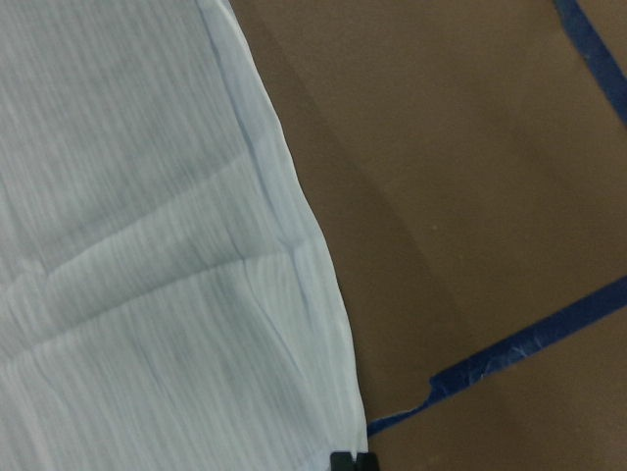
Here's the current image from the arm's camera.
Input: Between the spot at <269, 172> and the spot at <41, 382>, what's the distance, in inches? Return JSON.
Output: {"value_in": 5.5}
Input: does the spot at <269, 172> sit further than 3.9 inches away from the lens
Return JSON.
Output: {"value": true}
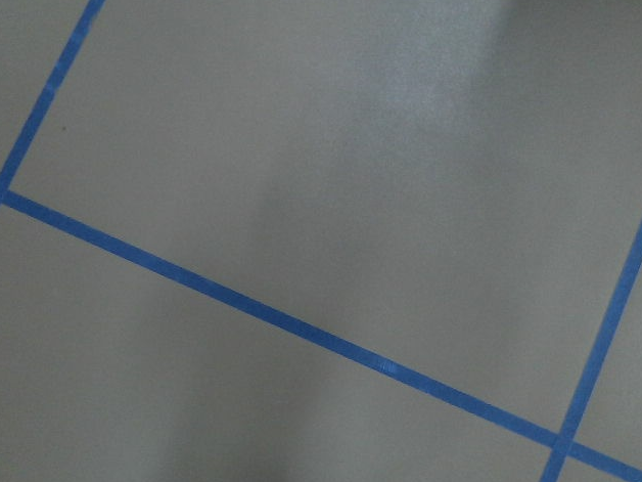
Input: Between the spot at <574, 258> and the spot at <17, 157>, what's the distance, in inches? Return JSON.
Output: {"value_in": 14.7}
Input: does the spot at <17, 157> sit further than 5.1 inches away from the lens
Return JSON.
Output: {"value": true}
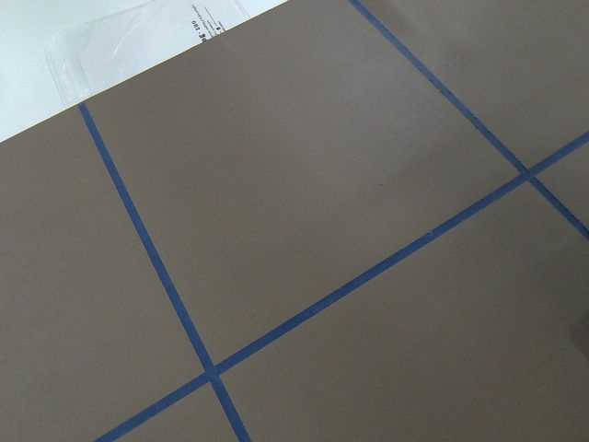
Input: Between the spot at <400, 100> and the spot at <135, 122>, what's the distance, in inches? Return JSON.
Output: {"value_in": 13.3}
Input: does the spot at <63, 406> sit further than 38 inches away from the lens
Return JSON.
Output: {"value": false}
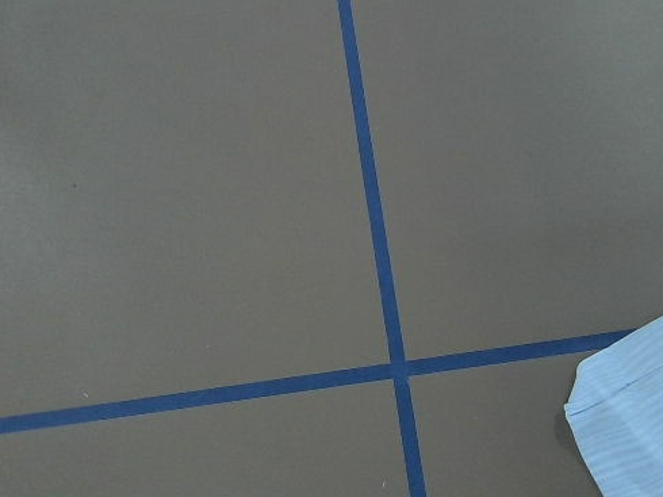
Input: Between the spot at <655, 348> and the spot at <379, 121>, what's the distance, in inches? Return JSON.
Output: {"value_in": 9.8}
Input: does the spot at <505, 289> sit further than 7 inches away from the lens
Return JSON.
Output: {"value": true}
